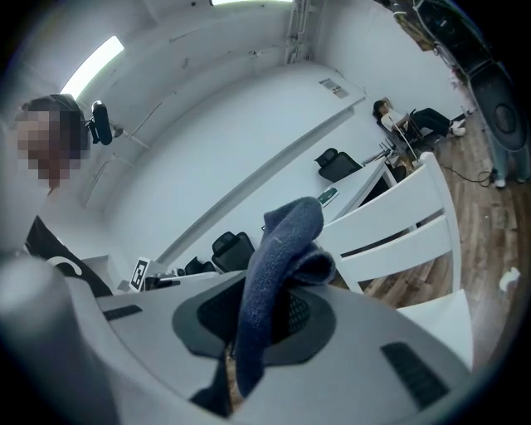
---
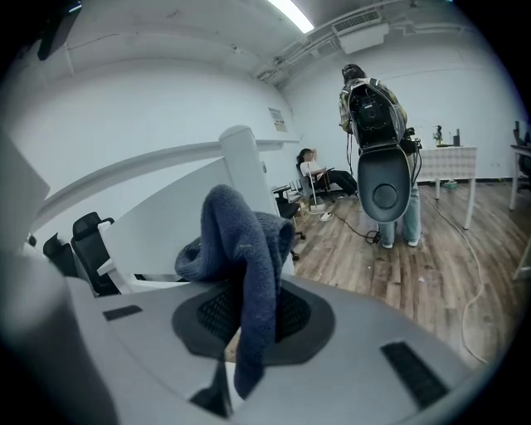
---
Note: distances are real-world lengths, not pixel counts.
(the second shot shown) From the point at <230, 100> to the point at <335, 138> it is 212 centimeters.
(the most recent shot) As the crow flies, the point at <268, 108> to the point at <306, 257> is 268 centimeters.
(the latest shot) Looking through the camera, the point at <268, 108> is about 207 centimeters away.
